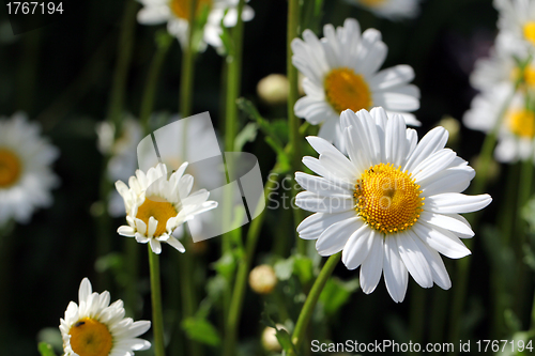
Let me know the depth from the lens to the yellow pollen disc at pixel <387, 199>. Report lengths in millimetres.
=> 190 mm
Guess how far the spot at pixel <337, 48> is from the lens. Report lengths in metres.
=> 0.227 m
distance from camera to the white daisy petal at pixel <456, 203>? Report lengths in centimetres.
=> 18.8 cm
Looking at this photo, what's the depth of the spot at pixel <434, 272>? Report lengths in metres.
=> 0.186 m
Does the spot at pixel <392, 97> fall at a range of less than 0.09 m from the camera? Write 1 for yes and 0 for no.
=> 0
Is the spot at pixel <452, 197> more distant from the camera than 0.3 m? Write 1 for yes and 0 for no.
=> 0
